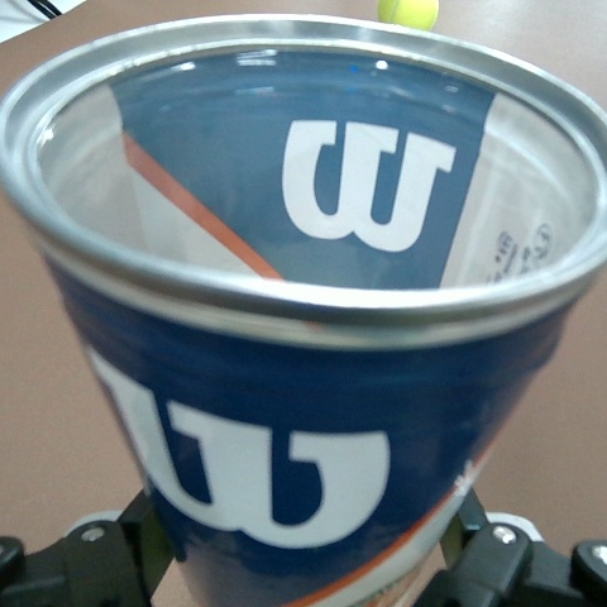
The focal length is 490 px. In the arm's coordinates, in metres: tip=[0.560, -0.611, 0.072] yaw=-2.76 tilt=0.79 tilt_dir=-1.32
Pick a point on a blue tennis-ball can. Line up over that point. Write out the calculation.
Blue tennis-ball can: pixel (321, 234)
Spot straight below the gripper: (301, 550)
Error right in the picture ≈ -0.003 m
Error up in the picture ≈ 0.067 m
Picture right, in the arm's axes = (cos(yaw), sin(yaw)) = (cos(-2.76), sin(-2.76)) = (-0.928, -0.372)
Picture up, in the arm's axes = (-sin(yaw), cos(yaw)) = (0.372, -0.928)
Move = error right · picture right + error up · picture up = -0.003 · (-0.928, -0.372) + 0.067 · (0.372, -0.928) = (0.028, -0.061) m
New position = tip + move = (0.560, -0.611) + (0.028, -0.061) = (0.588, -0.672) m
Length of the move = √(0.028² + (-0.061)²) = 0.067 m
Lined up before the move (within 0.02 m)? 0.067 ≥ 0.02, so no
